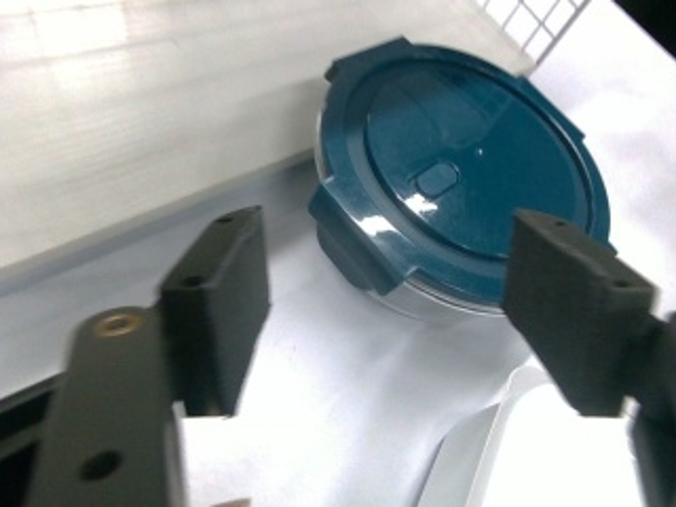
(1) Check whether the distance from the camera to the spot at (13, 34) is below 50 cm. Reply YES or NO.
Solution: YES.
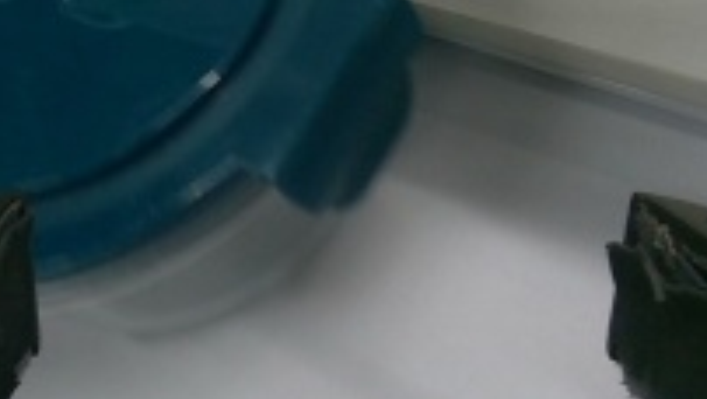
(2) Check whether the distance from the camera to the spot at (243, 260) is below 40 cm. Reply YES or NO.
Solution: YES.
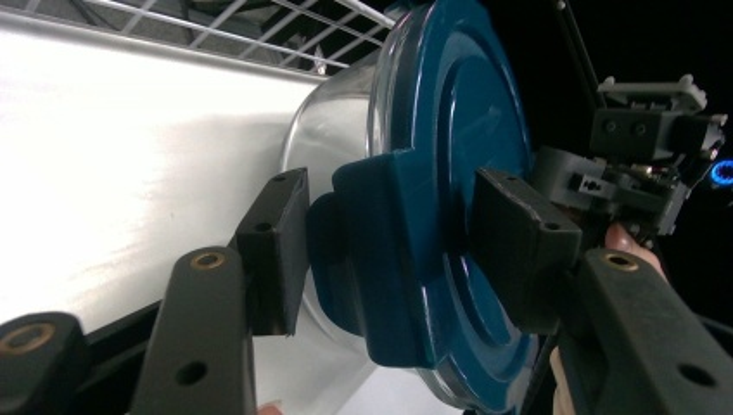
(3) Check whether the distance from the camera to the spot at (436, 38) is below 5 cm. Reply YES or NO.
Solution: NO.
